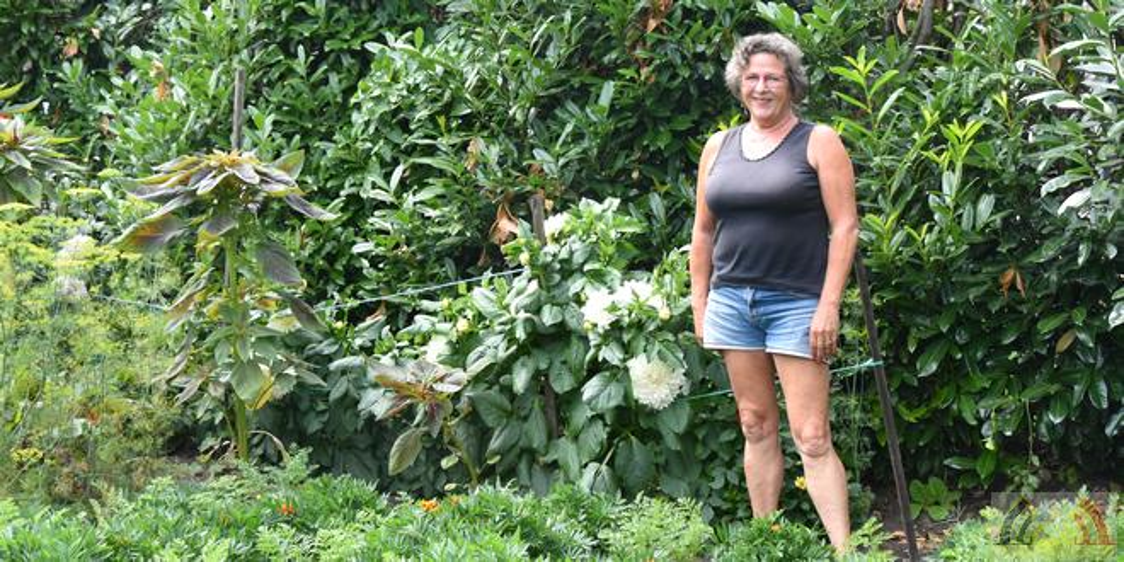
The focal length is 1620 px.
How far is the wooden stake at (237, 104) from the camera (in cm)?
676.6
